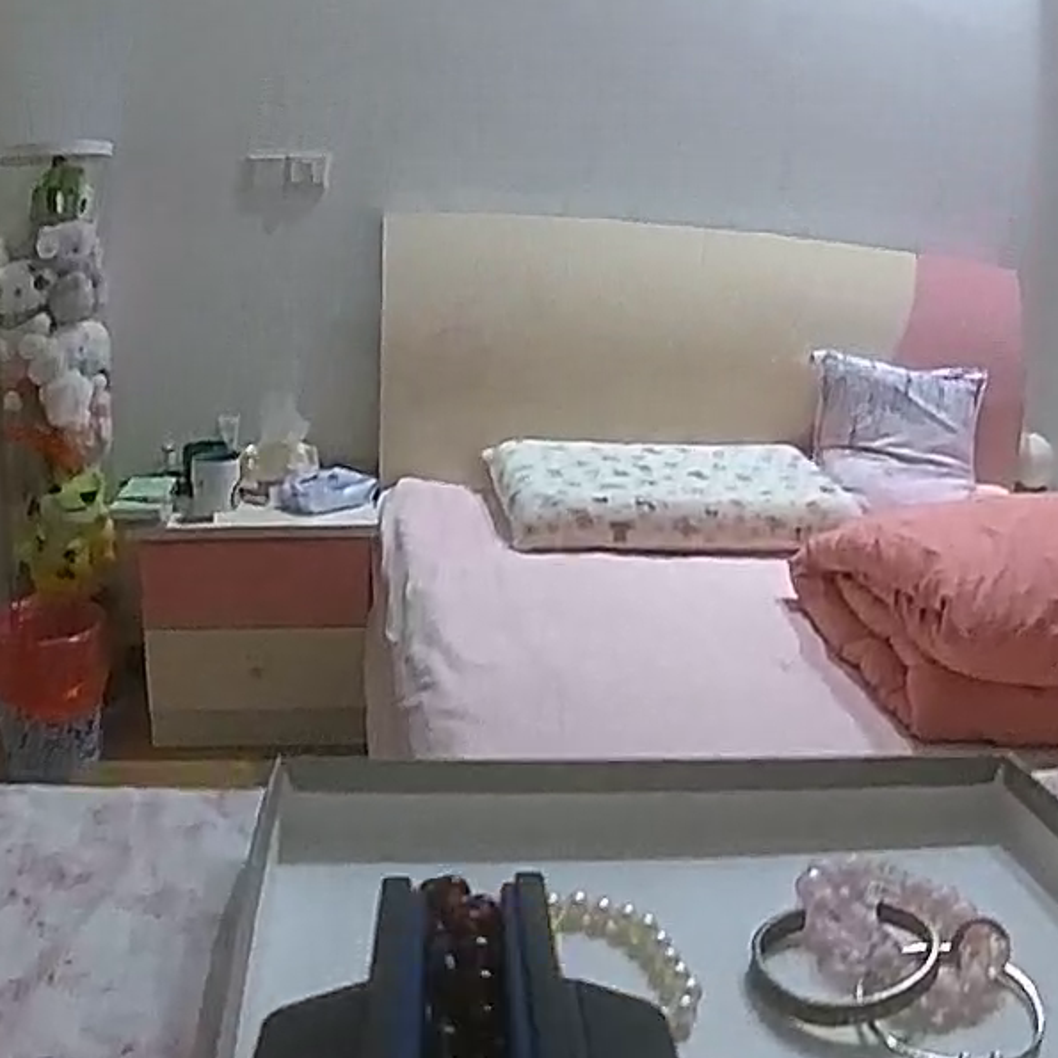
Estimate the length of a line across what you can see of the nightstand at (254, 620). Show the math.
Physical size ≈ 46.8 cm
Endpoints: (253, 507), (256, 747)
Size in the image = √((256 - 253)² + (747 - 507)²) = 240 px
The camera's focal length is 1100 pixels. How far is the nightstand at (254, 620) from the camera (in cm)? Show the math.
Depth = focal length · physical size / size in the image = 1100 · 46.8 / 240 = 214.5 cm
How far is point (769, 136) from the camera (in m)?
2.130
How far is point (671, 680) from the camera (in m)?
1.400
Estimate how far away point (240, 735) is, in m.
2.090
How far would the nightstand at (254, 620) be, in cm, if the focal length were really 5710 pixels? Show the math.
Depth = focal length · physical size / size in the image = 5710 · 46.8 / 240 = 1113.5 cm
